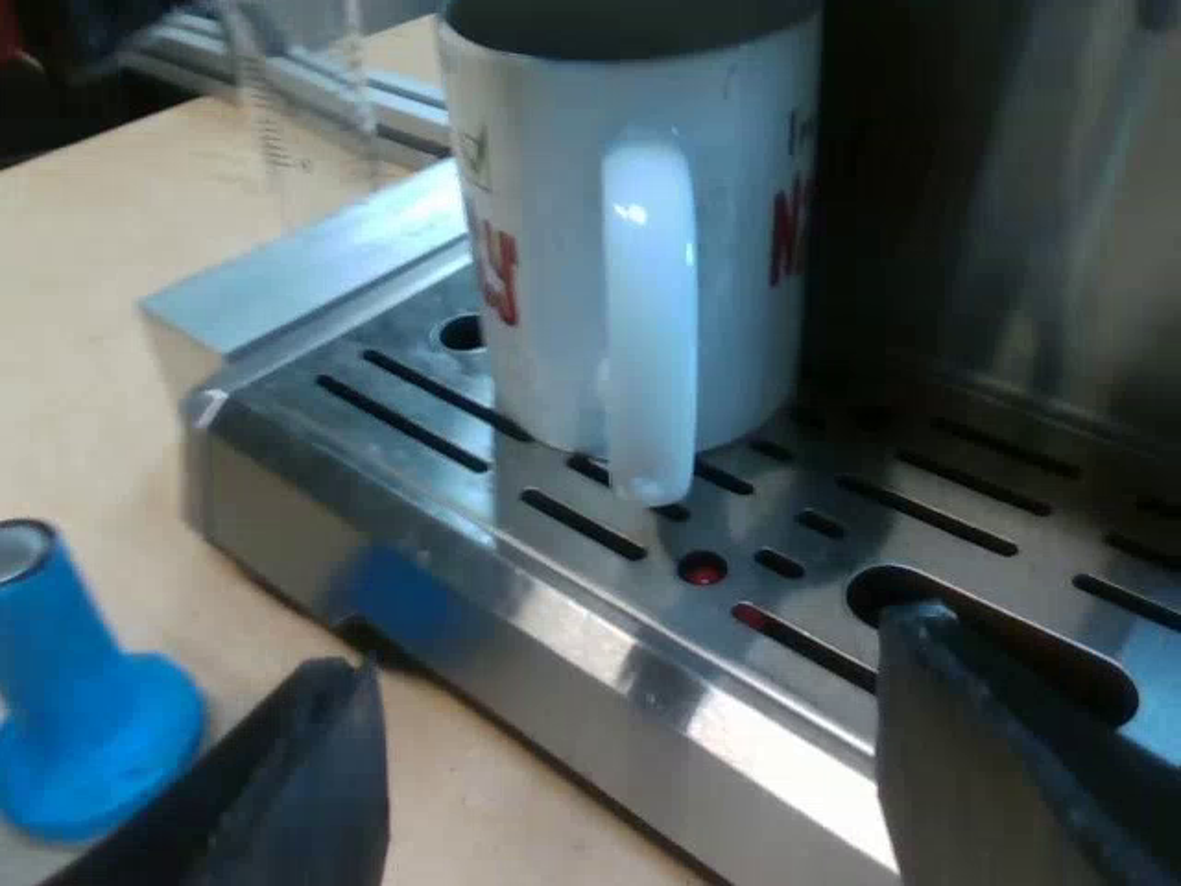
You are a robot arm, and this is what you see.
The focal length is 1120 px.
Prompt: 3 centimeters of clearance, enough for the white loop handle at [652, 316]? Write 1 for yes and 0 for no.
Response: 1

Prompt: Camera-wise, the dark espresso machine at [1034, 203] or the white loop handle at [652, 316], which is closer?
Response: The white loop handle

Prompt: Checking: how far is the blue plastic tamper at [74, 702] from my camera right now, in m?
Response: 0.252 meters

